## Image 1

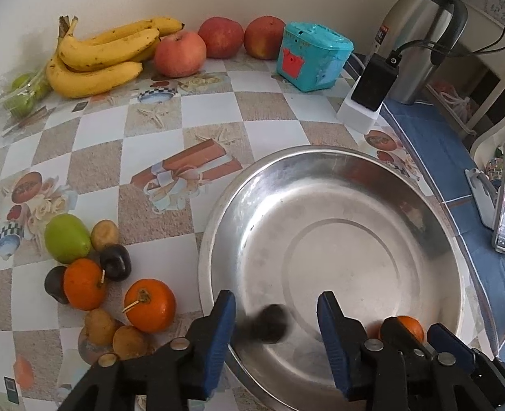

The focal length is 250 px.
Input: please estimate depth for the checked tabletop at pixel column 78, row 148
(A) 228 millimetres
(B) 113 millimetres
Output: (A)
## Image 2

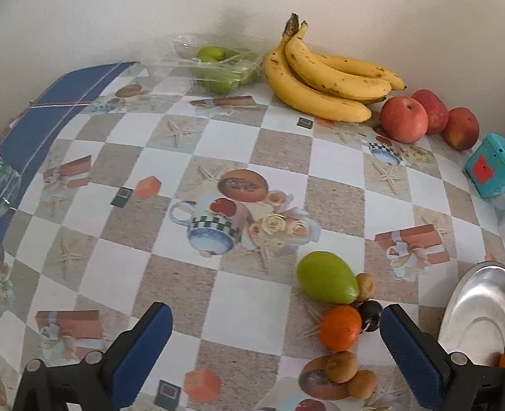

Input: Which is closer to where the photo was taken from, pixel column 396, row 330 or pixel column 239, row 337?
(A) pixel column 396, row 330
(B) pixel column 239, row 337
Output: (A)
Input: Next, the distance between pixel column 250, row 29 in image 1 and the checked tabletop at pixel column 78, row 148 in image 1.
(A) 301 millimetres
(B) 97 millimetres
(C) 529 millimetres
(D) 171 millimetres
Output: (A)
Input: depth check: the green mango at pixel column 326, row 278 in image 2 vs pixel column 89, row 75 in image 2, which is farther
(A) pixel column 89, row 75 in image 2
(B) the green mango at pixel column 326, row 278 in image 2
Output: (A)
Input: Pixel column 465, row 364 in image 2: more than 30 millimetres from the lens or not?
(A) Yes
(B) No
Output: (A)
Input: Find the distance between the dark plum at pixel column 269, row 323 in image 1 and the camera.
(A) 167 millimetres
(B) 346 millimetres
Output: (A)
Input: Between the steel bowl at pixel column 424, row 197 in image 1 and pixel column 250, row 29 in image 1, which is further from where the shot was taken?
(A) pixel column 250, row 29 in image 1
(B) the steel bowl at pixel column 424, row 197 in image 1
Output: (A)
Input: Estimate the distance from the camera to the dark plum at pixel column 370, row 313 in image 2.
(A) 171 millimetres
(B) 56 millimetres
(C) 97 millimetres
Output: (A)
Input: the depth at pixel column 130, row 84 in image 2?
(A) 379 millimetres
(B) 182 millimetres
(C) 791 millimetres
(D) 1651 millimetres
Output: (A)
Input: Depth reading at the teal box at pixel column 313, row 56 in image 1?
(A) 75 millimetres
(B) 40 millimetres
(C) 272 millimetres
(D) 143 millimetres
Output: (C)
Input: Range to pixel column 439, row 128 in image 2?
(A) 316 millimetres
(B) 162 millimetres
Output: (A)
